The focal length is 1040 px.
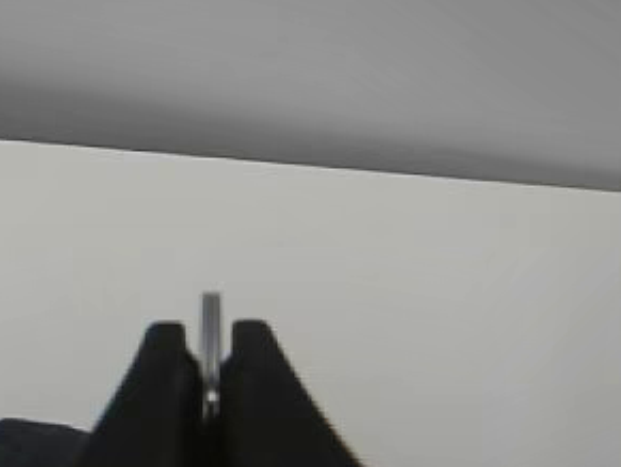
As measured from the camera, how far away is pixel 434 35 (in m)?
0.394

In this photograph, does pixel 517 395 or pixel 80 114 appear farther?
pixel 80 114

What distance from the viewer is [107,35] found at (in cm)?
43.9

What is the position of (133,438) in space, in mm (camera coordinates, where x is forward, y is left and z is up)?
(90, 15, -18)

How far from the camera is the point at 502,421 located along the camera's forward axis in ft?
1.172

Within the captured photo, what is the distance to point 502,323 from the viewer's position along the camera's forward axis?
0.381 meters

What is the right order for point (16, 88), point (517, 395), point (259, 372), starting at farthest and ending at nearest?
1. point (16, 88)
2. point (517, 395)
3. point (259, 372)

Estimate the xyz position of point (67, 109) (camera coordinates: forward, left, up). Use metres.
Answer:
(0.489, 0.116, 0.059)

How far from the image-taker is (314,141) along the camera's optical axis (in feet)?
1.513

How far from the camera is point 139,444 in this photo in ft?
0.292

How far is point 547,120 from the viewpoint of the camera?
0.416m

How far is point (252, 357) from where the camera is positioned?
0.106 metres

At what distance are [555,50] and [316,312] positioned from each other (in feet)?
0.422

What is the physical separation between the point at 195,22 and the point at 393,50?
0.268ft

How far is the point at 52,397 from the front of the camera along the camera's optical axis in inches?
14.91

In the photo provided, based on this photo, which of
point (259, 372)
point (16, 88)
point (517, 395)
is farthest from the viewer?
point (16, 88)

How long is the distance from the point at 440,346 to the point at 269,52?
137mm

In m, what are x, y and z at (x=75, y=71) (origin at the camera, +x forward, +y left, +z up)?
(0.464, 0.106, 0.073)

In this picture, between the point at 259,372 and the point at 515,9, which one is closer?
the point at 259,372

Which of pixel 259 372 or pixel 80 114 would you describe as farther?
pixel 80 114

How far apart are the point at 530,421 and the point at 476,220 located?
0.086 meters

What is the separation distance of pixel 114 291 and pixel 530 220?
162mm

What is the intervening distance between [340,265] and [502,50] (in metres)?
0.100
